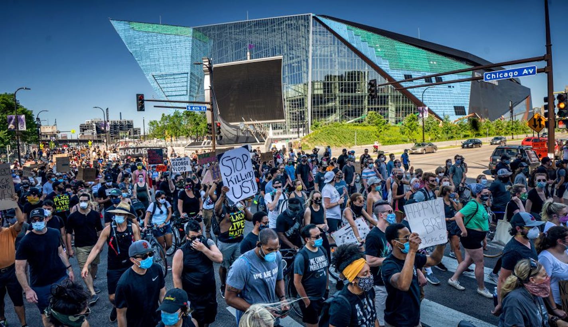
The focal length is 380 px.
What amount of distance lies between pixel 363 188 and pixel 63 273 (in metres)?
10.4

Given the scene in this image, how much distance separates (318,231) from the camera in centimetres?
443

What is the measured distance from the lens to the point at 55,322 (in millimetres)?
3207

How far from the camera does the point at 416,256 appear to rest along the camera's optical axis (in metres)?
4.01

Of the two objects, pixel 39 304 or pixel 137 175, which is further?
pixel 137 175

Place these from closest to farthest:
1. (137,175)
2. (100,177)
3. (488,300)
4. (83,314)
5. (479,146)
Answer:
(83,314)
(488,300)
(137,175)
(100,177)
(479,146)

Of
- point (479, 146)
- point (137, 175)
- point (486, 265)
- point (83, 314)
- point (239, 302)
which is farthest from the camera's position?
point (479, 146)

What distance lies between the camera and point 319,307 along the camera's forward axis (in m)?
4.47

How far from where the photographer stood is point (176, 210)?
9250 mm

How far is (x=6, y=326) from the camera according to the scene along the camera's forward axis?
5758 millimetres

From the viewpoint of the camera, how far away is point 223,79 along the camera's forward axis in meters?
69.4

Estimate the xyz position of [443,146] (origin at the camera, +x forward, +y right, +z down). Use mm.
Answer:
(51781, 21997, -2334)

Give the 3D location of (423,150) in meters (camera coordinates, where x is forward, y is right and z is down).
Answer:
(43.41, 16.05, -1.50)

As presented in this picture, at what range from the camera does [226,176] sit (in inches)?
263

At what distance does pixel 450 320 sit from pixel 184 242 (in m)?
3.95

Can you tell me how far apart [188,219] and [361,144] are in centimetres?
4961

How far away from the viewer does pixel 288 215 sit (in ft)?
19.6

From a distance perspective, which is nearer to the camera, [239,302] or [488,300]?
[239,302]

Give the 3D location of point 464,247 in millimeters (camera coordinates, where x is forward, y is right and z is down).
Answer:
(6285, 3017, 1403)

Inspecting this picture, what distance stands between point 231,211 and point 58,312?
129 inches

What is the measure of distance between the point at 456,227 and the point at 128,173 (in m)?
10.9

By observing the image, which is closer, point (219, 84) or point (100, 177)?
point (100, 177)

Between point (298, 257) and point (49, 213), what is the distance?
4.98 meters
